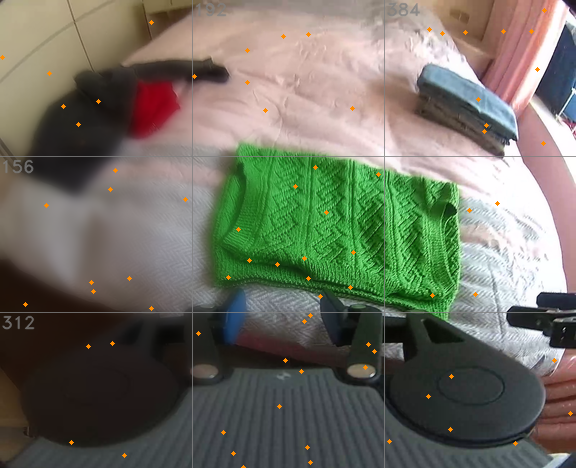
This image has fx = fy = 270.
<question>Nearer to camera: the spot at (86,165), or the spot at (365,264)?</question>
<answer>spot at (365,264)</answer>
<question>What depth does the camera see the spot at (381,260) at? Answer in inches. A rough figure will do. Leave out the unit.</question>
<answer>14</answer>
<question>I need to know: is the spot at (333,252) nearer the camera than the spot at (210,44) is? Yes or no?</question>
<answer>yes</answer>
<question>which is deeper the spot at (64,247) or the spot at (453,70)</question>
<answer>spot at (453,70)</answer>
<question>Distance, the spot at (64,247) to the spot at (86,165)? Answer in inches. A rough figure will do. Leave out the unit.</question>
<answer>8</answer>
